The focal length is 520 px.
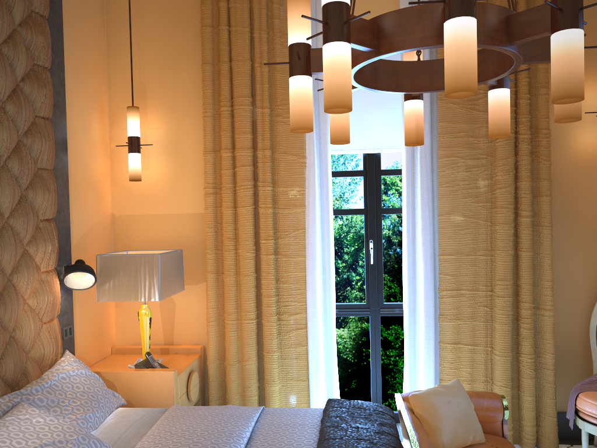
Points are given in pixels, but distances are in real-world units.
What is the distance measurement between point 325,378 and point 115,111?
256 cm

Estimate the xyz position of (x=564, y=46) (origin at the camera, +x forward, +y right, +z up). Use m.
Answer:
(1.49, 0.77, 0.54)

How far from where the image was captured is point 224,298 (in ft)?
12.3

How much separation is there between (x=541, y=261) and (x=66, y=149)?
321 centimetres

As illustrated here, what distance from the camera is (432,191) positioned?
3696mm

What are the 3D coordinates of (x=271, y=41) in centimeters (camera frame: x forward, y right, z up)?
(367, -19, 137)

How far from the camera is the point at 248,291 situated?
12.0ft

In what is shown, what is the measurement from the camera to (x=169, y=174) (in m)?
3.93

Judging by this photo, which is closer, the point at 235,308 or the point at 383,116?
the point at 235,308

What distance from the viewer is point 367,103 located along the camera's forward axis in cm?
400

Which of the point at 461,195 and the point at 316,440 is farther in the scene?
the point at 461,195

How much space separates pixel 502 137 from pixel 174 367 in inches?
99.2

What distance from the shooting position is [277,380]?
369 centimetres

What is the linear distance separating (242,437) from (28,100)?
7.00 feet

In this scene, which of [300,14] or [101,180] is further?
[101,180]

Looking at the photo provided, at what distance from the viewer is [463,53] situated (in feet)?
4.51

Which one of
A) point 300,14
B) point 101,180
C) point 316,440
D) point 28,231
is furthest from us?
point 101,180

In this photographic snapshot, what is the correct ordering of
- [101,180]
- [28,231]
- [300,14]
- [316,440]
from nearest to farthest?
[300,14] < [316,440] < [28,231] < [101,180]

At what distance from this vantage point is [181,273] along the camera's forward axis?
3.65 metres

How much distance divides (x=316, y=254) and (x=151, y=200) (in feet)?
4.38

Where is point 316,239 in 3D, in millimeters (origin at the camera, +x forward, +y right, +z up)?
(3686, 131, -33)

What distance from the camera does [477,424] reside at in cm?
276

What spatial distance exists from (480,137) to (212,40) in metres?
2.01
